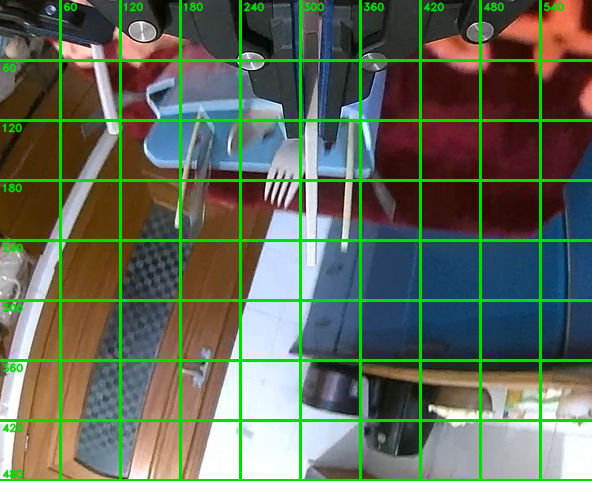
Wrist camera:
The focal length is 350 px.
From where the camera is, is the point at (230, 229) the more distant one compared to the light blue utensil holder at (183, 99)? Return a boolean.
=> true
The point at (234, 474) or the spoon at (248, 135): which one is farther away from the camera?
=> the point at (234, 474)
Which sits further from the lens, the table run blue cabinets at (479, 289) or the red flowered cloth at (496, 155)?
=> the table run blue cabinets
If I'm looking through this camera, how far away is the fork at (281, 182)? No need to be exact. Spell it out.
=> two hundred fifty-four millimetres
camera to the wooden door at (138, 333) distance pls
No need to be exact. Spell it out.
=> one thousand three hundred fifty-six millimetres
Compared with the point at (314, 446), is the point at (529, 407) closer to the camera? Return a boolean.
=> true
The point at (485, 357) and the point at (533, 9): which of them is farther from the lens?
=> the point at (485, 357)
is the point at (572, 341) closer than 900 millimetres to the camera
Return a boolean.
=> true
